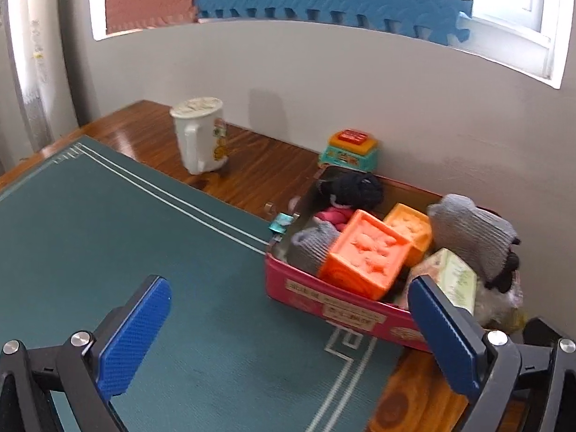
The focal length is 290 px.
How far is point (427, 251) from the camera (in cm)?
25.6
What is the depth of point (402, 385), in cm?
19.7
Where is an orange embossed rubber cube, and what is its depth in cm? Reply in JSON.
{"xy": [364, 261], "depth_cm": 20.6}
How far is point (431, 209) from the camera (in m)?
0.251
